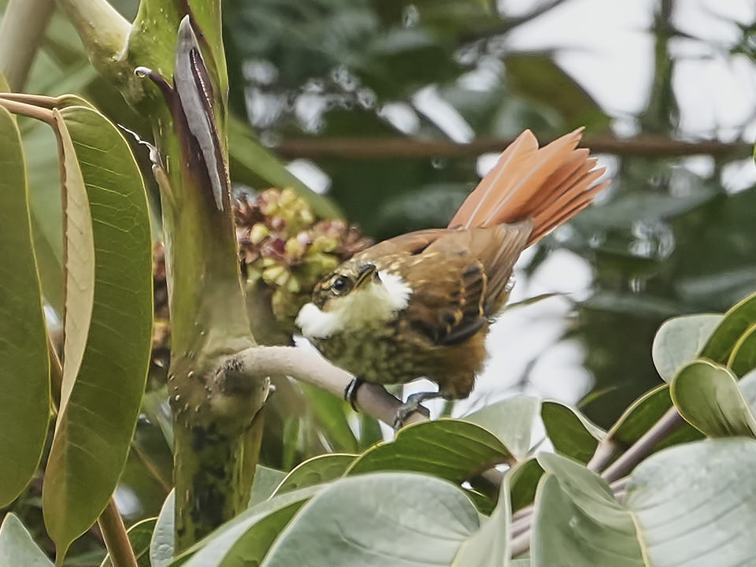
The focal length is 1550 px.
Prompt: Need depth of the brown bird at (x=446, y=275) from the camera.
a: 0.724 m
b: 0.463 m
Response: a

